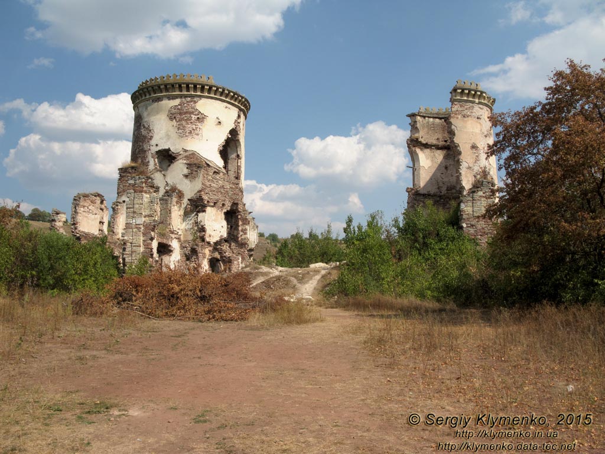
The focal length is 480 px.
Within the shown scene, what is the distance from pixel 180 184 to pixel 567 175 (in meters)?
16.6

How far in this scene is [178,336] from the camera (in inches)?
369

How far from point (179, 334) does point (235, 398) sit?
4862 millimetres

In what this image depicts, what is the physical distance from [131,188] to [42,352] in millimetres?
11891

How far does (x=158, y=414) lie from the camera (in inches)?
181

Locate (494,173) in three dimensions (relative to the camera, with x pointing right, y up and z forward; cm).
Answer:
(1063, 297, 2678)

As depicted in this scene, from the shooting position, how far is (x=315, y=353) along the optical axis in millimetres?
7625

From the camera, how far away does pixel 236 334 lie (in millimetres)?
9789

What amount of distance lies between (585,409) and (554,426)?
1.95 ft

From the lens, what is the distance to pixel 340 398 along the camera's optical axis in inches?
200

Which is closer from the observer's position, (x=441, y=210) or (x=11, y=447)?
(x=11, y=447)

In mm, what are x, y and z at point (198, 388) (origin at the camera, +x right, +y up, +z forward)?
(-1200, -1853, 5559)

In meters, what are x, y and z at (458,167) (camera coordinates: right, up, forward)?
(8.29, 3.15, 25.62)

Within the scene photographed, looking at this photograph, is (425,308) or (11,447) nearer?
(11,447)

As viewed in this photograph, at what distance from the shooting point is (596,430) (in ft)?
13.1

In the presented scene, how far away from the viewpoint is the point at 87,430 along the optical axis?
4.11m

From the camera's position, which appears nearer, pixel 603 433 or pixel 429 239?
pixel 603 433

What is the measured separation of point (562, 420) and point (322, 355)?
376cm

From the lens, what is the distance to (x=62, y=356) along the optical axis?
701 centimetres

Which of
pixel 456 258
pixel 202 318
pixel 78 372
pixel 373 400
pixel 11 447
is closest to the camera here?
pixel 11 447

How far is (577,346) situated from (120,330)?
8.06m

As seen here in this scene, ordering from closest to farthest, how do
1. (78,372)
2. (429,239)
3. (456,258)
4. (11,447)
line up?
1. (11,447)
2. (78,372)
3. (456,258)
4. (429,239)

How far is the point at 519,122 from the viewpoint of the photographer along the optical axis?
10.6 metres
